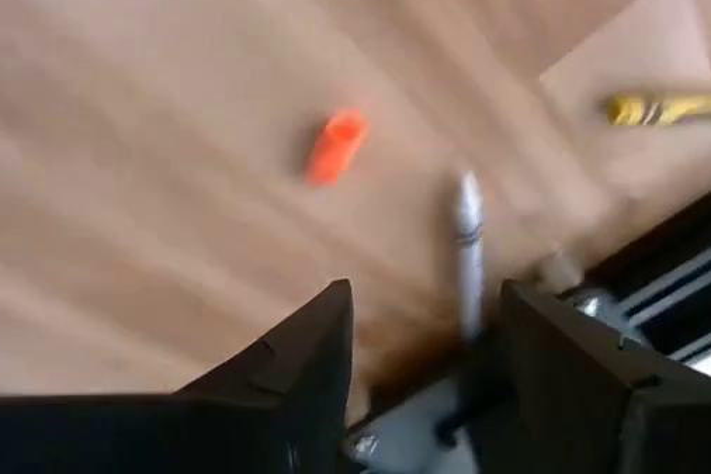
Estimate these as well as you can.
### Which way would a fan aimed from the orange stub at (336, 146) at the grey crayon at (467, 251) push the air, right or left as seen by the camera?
right

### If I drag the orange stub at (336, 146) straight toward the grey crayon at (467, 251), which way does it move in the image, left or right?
right

